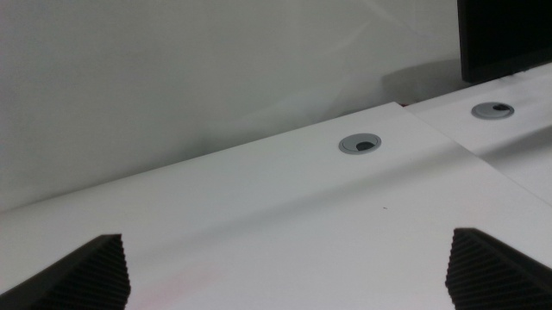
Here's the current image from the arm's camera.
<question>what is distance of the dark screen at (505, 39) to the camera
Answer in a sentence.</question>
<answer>The dark screen at (505, 39) is at a depth of 459 mm.</answer>
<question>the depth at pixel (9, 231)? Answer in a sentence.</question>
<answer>The camera sees pixel (9, 231) at a depth of 514 mm.</answer>
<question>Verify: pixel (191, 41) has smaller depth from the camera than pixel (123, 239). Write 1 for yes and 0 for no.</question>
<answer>0</answer>
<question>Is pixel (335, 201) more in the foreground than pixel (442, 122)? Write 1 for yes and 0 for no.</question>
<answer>1</answer>
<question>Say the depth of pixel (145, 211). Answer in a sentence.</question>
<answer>Pixel (145, 211) lies at roughly 503 mm from the camera.</answer>
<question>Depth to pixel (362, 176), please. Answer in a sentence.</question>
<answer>The z-distance from the camera to pixel (362, 176) is 485 mm.</answer>
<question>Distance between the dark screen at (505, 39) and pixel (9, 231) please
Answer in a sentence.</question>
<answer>A straight line from the dark screen at (505, 39) to pixel (9, 231) would be 666 mm long.</answer>
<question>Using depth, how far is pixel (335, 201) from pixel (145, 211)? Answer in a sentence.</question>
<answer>Between pixel (335, 201) and pixel (145, 211), the distance is 244 mm.</answer>
